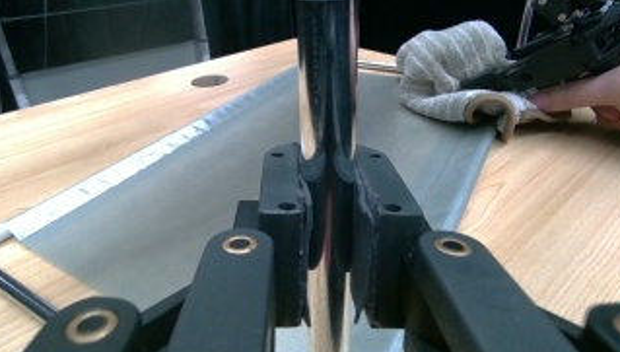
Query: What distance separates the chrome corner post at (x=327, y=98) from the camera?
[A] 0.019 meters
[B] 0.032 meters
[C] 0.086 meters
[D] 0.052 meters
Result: [C] 0.086 meters
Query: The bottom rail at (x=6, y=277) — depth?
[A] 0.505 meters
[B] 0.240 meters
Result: [B] 0.240 meters
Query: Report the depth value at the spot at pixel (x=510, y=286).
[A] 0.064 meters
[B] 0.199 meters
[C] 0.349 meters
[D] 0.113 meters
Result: [A] 0.064 meters
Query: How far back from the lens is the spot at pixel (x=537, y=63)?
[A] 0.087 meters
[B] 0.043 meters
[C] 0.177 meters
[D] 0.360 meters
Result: [D] 0.360 meters
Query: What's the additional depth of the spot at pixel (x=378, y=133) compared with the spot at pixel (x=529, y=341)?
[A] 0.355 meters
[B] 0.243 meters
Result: [A] 0.355 meters
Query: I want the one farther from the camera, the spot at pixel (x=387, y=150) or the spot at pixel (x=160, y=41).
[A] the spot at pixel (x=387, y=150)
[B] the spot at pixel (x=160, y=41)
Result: [B] the spot at pixel (x=160, y=41)
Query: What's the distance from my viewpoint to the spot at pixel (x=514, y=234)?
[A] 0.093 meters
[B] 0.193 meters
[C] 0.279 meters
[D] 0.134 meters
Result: [C] 0.279 meters
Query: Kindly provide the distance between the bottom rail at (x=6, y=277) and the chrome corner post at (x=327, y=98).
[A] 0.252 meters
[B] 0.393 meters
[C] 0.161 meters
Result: [A] 0.252 meters
